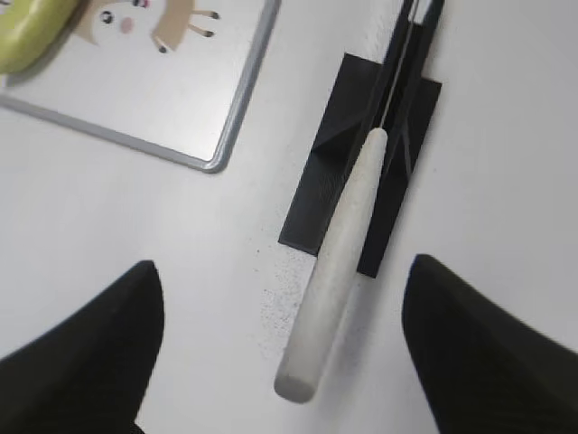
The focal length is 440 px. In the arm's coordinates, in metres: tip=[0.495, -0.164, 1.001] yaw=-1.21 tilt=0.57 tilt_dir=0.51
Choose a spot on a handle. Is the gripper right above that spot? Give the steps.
Handle: at (326, 297)
Where the gripper would land: (308, 271)
Offset right in the image ≈ 0.012 m
Offset up in the image ≈ -0.008 m
Image right, in the arm's axes = (cos(yaw), sin(yaw)) = (cos(-1.21), sin(-1.21)) = (0.353, -0.936)
Image up, in the arm's axes = (-sin(yaw), cos(yaw)) = (0.936, 0.353)
Move = offset right · image right + offset up · image up = 0.012 · (0.353, -0.936) + (-0.008) · (0.936, 0.353) = (-0.003, -0.014) m
Goal = tip + move = (0.495, -0.164) + (-0.003, -0.014) = (0.492, -0.178) m
Length of the move = √((-0.003)² + (-0.014)²) = 0.014 m
Lined up (within 0.02 m)? 0.014 < 0.02, so yes
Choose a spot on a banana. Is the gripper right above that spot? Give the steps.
Banana: at (31, 23)
Where the gripper would land: (308, 271)
Offset right in the image ≈ -0.205 m
Offset up in the image ≈ 0.187 m
Image right, in the arm's axes = (cos(yaw), sin(yaw)) = (cos(-1.21), sin(-1.21)) = (0.353, -0.936)
Image up, in the arm's axes = (-sin(yaw), cos(yaw)) = (0.936, 0.353)
Move = offset right · image right + offset up · image up = -0.205 · (0.353, -0.936) + 0.187 · (0.936, 0.353) = (0.103, 0.258) m
Goal = tip + move = (0.495, -0.164) + (0.103, 0.258) = (0.598, 0.094) m
Length of the move = √(0.103² + 0.258²) = 0.278 m
Lined up (within 0.02 m)? 0.278 ≥ 0.02, so no
